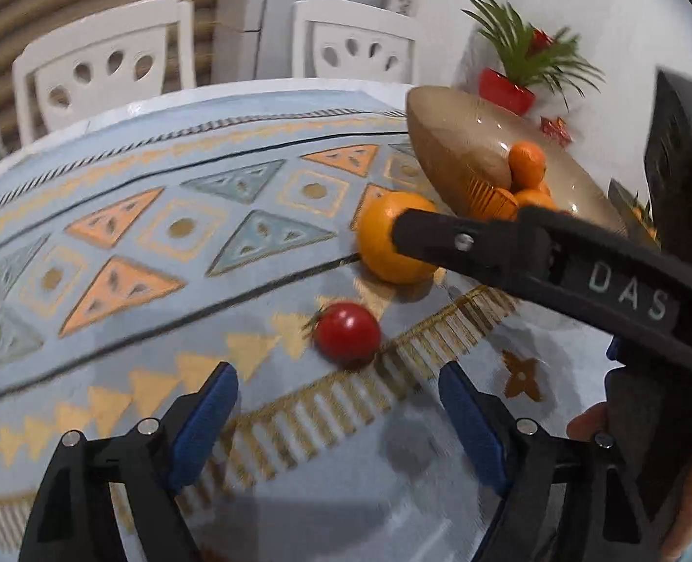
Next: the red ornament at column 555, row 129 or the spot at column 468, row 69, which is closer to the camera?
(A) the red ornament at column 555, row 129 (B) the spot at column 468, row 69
A
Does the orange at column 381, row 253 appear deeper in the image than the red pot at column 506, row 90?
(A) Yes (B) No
B
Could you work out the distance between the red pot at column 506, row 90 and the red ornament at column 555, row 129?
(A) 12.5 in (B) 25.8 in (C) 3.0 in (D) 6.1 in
D
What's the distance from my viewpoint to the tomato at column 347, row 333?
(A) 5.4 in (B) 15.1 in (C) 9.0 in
A
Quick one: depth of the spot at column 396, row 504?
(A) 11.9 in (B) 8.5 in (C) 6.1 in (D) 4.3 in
D
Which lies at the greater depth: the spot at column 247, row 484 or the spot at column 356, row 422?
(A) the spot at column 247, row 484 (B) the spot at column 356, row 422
B
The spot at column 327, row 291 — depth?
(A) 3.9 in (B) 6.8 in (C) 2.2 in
B
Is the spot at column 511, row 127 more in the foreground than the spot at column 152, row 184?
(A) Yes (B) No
B
